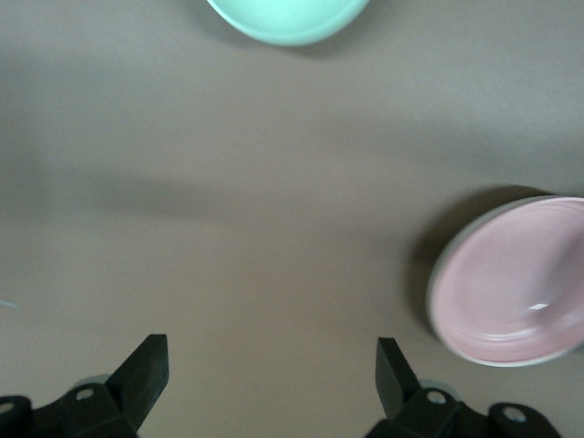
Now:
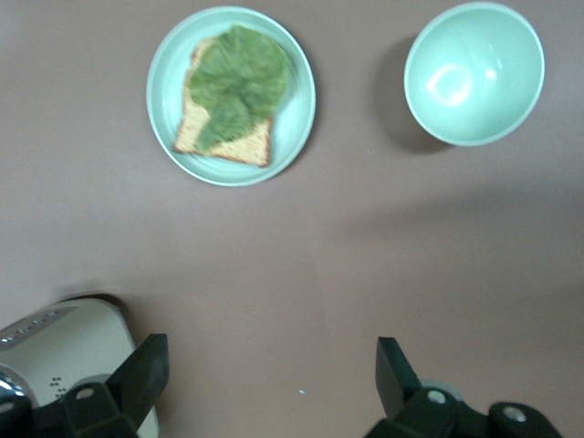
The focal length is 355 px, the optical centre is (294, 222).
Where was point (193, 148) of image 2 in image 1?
out of view
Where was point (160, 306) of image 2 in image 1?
out of view
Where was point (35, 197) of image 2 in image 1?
out of view
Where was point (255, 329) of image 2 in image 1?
out of view
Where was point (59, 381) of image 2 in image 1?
out of view
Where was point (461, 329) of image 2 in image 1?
[216, 285]
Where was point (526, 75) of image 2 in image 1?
out of view
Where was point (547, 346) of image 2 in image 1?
[305, 329]
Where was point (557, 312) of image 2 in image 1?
[326, 297]
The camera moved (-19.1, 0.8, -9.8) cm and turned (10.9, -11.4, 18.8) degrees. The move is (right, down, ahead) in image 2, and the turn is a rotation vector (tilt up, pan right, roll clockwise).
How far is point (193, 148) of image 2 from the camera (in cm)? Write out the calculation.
Same point in image 1: out of view, so can't triangulate
Estimated depth ~ 41.9 cm
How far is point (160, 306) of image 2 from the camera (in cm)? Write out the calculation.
Same point in image 1: out of view, so can't triangulate
Estimated depth ~ 49.6 cm
